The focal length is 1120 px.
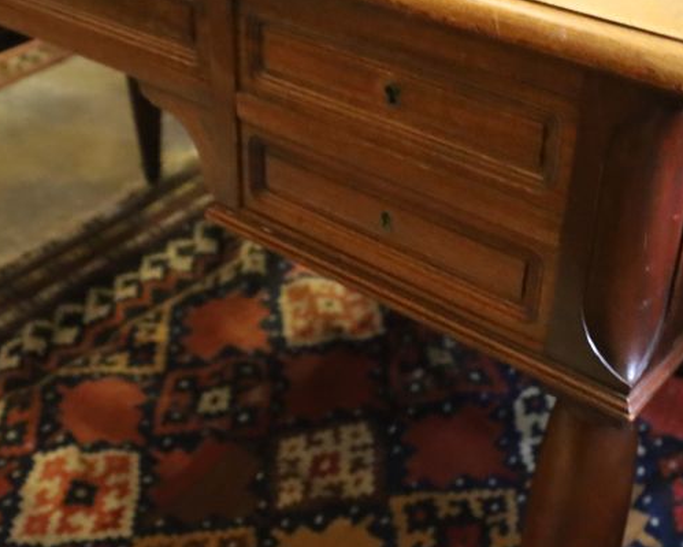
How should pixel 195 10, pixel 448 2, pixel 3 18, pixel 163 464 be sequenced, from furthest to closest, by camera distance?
pixel 163 464, pixel 3 18, pixel 195 10, pixel 448 2

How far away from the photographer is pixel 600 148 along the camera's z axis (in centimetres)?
77

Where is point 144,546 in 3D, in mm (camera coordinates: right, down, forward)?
(-255, 352, 1455)

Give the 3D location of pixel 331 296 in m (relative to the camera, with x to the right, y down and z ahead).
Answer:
(-0.02, 0.04, 1.92)

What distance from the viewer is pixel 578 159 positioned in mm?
785

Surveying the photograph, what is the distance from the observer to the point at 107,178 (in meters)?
2.27

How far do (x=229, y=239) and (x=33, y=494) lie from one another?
26.4 inches

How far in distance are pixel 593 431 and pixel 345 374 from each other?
0.85 m

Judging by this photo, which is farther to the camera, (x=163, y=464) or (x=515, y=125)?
(x=163, y=464)

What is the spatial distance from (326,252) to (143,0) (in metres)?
0.29

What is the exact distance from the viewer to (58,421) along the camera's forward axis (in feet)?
5.45

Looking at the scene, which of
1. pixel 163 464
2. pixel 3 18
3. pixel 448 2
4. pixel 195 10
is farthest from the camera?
pixel 163 464

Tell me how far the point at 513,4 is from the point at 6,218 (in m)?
1.61

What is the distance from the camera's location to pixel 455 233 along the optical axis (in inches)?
35.6

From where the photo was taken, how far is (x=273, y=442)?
1614mm

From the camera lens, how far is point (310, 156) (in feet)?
3.21

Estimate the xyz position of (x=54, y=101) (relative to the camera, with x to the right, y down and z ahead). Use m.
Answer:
(-0.67, -0.40, 2.57)

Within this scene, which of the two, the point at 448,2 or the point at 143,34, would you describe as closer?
the point at 448,2

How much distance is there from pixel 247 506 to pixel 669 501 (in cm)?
57

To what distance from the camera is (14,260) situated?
203 centimetres

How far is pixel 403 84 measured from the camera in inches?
33.7

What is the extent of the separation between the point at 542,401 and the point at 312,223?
2.51 ft
